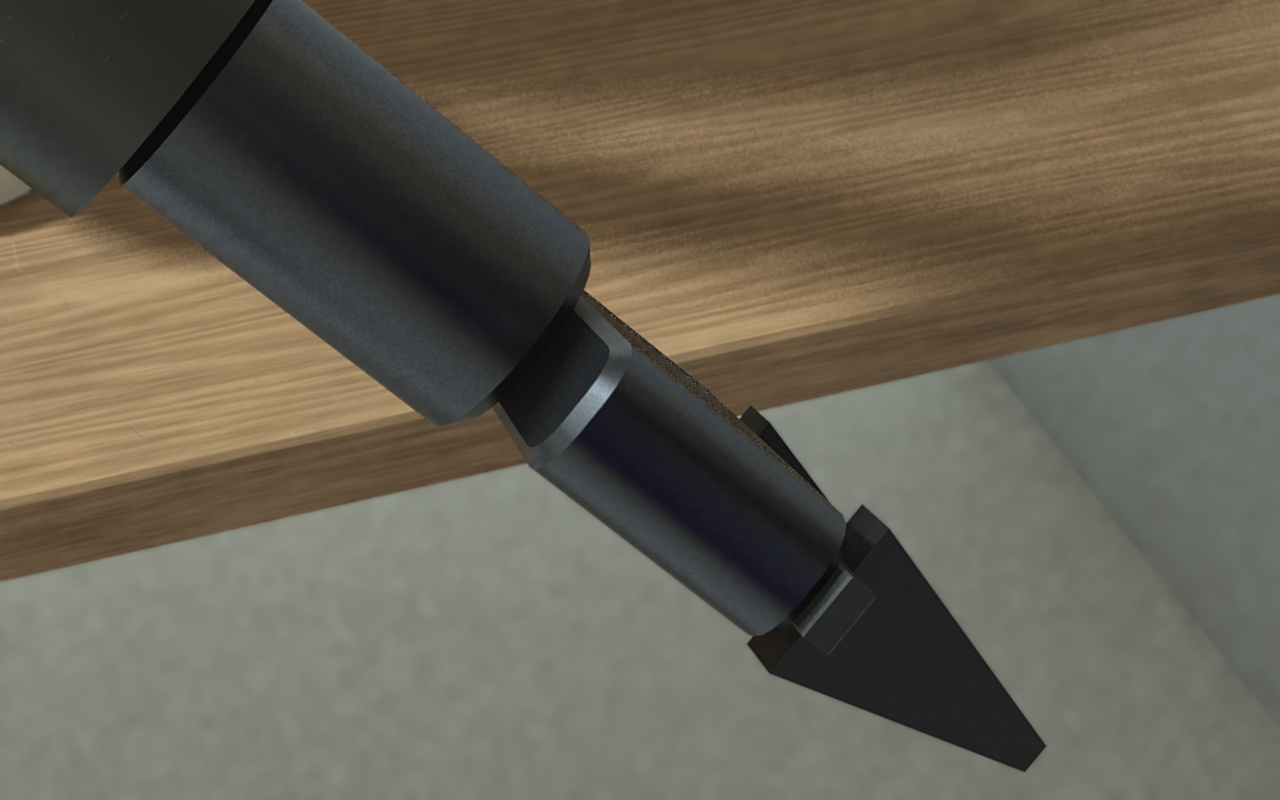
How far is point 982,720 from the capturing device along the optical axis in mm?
383

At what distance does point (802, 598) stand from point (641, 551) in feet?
0.086

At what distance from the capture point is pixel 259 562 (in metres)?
1.855

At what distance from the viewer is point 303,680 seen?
1743mm

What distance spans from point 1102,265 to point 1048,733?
993mm

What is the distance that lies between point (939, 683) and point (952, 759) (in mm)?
1313

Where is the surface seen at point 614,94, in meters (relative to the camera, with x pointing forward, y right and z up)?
(0.838, -0.009, 0.113)

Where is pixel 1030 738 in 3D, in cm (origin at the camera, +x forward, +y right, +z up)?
(38.8, 6.7, -5.8)

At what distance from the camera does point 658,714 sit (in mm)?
1705

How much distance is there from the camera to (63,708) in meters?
1.725

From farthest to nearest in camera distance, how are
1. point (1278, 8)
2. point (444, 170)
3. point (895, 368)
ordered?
point (1278, 8), point (895, 368), point (444, 170)

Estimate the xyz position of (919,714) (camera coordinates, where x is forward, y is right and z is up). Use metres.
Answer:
(0.378, 0.047, -0.052)

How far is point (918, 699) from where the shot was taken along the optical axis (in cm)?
37.7

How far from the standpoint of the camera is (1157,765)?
1651 mm

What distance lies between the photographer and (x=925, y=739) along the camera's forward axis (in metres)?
1.677

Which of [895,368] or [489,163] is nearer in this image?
[489,163]

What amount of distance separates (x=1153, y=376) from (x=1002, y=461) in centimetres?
21.7

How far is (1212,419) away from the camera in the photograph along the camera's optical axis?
5.496 feet

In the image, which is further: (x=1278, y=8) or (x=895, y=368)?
(x=1278, y=8)

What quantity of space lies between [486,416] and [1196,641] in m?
1.177

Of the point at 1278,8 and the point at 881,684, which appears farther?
the point at 1278,8

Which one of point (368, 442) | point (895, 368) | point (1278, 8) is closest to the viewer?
point (368, 442)
